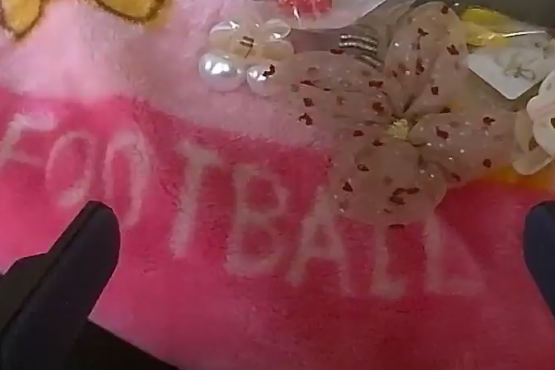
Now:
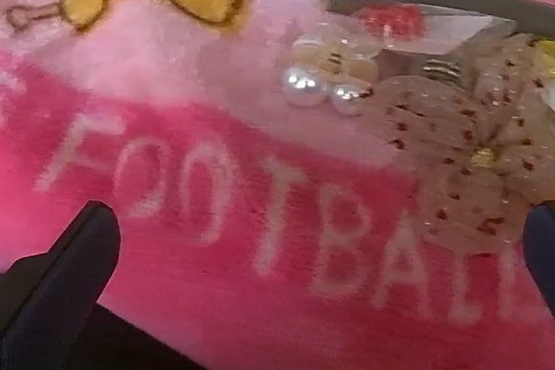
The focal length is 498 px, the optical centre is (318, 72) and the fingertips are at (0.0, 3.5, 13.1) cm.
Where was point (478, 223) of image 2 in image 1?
[389, 193]
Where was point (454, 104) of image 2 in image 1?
[362, 76]
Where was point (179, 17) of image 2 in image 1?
[105, 16]
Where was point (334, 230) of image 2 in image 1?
[250, 208]
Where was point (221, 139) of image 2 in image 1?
[139, 127]
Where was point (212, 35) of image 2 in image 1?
[136, 31]
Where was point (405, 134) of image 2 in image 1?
[312, 109]
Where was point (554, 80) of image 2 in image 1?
[483, 47]
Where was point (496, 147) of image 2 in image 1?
[412, 118]
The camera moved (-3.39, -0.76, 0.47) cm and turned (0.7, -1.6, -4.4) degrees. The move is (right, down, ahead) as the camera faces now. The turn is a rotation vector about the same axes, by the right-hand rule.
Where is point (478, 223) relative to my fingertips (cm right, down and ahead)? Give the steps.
Match in image 1: (389, 193)
Lens distortion: too large to triangulate
Depth by eye ≈ 18.3 cm
Right of the camera ≈ 6.3 cm
Down from the camera ≈ 5.9 cm
From the fingertips = (right, down, depth) - fingertips = (6.3, 5.9, 18.3) - (0.0, 3.5, 13.1) = (6.3, 2.4, 5.2) cm
Would the fingertips close on that exact spot? no
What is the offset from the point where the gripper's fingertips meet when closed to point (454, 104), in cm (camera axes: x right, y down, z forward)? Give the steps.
Match in image 1: (362, 76)
Lens distortion: small
Without the rotation = (362, 76) rotated by (-0.7, 1.6, 4.4) degrees = (375, 86)
Parallax in x = 375 - 454 = -79 px
Pixels from centre = 375 - 318 = 57 px
Depth = (focal length · move right - pixels from centre · move ahead) / parallax = (498 · (-3.39) - 57 · 0.47) / (-79) = (-1688.22 - 26.79) / (-79) = -1715.01 / (-79) = 21.7 cm
Right of the camera = (x - centre x) · depth / focal length = (454 - 318) · 21.7 / 498 = 5.9 cm
Down from the camera = (y - centre y) · depth / focal length = (104 - 72) · 21.7 / 498 = 1.4 cm
From the fingertips = (right, down, depth) - fingertips = (5.9, 1.4, 21.7) - (0.0, 3.5, 13.1) = (5.9, -2.1, 8.6) cm
Would the fingertips close on that exact spot? no
